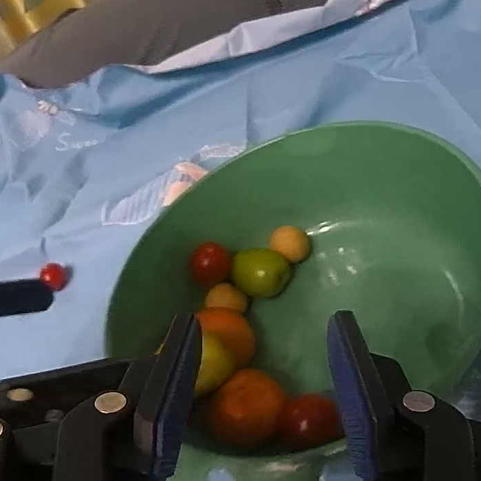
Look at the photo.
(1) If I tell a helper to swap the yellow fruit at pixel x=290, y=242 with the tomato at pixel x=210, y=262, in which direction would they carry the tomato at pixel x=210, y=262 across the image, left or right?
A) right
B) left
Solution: A
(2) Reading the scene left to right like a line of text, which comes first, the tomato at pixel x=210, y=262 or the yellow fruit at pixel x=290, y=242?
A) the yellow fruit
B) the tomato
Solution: B
